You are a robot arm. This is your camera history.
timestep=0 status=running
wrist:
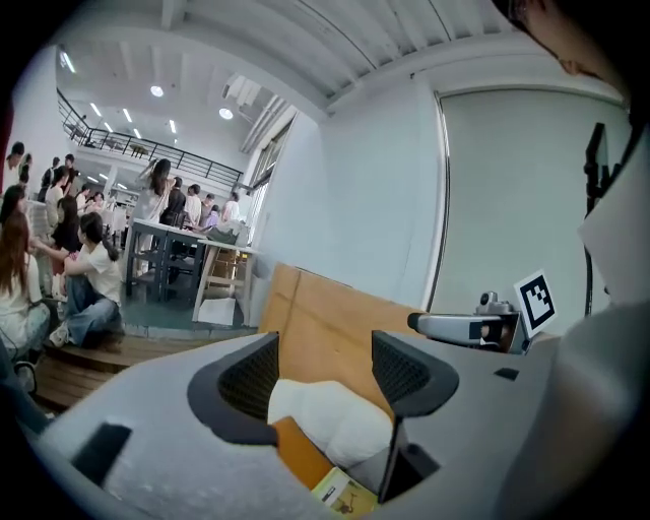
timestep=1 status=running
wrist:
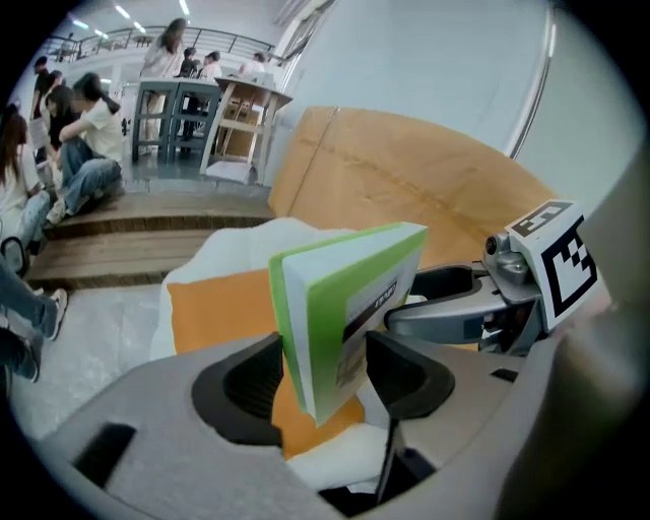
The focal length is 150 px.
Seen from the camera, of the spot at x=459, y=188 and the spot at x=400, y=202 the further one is the spot at x=400, y=202.
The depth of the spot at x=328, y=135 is 0.69 m.
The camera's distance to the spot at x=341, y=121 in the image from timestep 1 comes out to 0.62 m.
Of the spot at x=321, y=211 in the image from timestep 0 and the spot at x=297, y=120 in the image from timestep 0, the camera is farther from the spot at x=297, y=120 in the image from timestep 0.
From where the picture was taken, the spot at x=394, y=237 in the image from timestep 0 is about 0.70 m away.
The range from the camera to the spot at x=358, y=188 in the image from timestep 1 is 0.60 m.
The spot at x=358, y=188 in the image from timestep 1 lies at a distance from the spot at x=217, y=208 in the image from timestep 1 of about 0.87 m.
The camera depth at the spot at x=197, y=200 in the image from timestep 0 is 2.34 m.
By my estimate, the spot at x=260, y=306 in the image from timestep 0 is 1.37 m from the camera.
